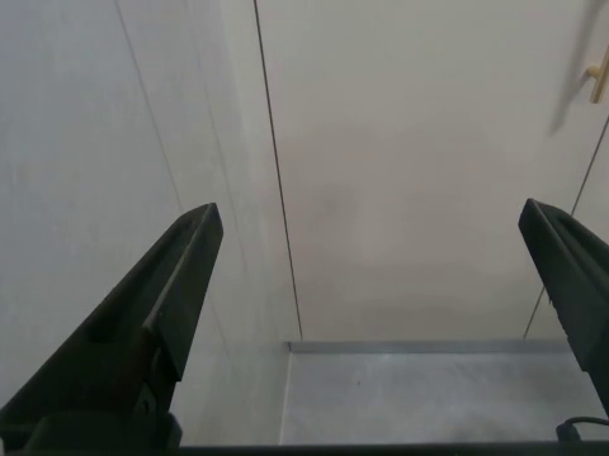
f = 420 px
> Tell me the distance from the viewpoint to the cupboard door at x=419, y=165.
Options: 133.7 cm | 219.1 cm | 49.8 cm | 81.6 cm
49.8 cm
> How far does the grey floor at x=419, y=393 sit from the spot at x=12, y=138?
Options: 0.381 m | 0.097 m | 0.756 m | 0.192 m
0.756 m
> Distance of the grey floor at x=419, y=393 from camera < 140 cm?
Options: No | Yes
Yes
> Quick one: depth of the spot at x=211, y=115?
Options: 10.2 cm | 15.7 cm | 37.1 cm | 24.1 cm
37.1 cm
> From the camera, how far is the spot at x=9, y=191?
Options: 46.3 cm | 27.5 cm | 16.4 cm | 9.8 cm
16.4 cm
